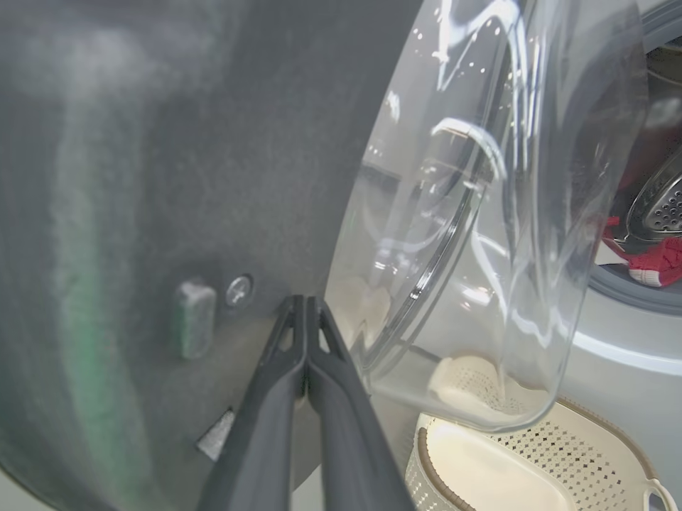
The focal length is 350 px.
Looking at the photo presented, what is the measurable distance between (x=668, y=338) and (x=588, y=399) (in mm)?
133

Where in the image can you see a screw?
[239,290]

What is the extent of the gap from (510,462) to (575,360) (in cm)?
17.8

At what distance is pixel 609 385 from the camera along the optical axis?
0.458 m

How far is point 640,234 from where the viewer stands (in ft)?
1.393

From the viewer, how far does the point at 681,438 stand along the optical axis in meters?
0.433

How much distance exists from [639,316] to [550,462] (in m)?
0.246

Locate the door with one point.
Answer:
[141,178]

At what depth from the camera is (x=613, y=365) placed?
1.460 feet

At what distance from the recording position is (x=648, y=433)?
456mm

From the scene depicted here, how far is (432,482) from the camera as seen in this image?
389 mm

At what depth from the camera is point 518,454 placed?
51.1 centimetres

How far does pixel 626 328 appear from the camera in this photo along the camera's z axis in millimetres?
427

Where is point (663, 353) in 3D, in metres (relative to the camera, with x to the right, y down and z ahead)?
(0.379, 0.115, 0.413)

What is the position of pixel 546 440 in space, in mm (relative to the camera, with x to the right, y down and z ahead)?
(297, 267, 498)
